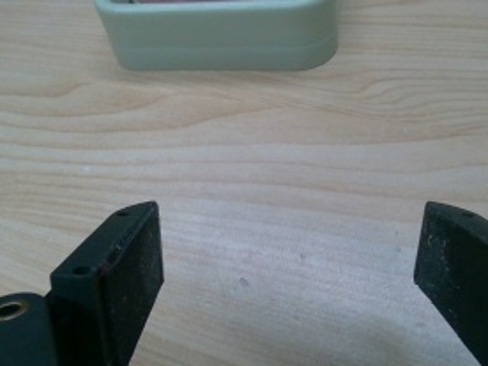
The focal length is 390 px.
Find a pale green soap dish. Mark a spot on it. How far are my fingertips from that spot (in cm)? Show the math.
Where the fingertips would meet: pixel (288, 234), depth ≈ 11.2 cm
Pale green soap dish: pixel (181, 34), depth ≈ 18.5 cm
Ahead = object depth - fingertip depth = 18.5 - 11.2 = 7.3 cm
Right of the fingertips ≈ -4.6 cm
Down from the fingertips ≈ -9.2 cm
Straight-line distance = sqrt(ahead^2 + right^2 + down^2) = sqrt(7.3^2 + (-4.6)^2 + (-9.2)^2) = 12.6 cm
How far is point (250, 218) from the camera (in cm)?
14.9
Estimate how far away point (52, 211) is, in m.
0.162
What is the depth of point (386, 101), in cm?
17.3
